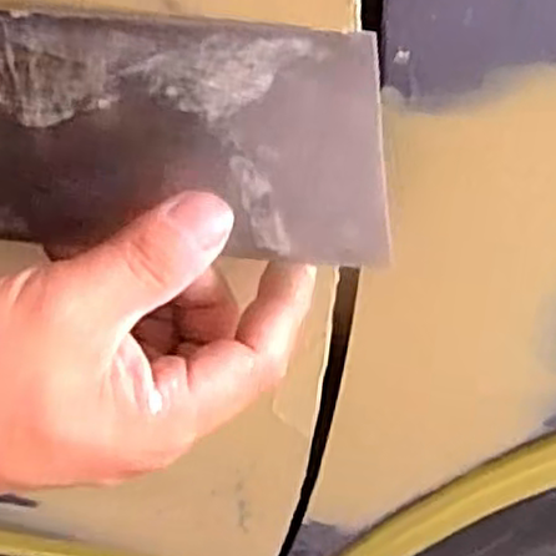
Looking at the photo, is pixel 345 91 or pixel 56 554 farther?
pixel 56 554

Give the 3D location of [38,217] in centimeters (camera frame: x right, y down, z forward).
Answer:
(-7.4, -1.9, 26.6)

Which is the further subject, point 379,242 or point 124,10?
point 379,242

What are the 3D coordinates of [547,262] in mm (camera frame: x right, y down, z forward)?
(93, -5, 291)

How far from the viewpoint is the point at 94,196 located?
26.1 cm

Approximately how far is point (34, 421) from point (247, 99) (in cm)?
10.5

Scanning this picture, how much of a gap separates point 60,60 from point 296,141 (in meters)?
0.07

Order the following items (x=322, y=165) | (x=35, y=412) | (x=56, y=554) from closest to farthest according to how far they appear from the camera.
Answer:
(x=35, y=412) < (x=322, y=165) < (x=56, y=554)

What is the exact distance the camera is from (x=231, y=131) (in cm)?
24.6

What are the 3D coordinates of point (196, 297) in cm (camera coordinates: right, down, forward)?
(-2.6, 0.6, 27.1)

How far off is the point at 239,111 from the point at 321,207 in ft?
0.12

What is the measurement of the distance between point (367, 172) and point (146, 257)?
68 millimetres

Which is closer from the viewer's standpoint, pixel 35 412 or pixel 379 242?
pixel 35 412

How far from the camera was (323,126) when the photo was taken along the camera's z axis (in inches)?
9.55

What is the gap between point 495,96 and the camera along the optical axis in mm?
239

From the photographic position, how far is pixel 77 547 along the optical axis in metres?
0.64

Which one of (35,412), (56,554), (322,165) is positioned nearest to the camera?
(35,412)

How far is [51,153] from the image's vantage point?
25.6 cm

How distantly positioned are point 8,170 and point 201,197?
60mm

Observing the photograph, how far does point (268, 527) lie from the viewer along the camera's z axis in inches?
20.01

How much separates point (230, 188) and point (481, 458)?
20.8 centimetres

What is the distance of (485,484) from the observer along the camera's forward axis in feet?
1.33

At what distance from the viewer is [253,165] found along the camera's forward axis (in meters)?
0.25
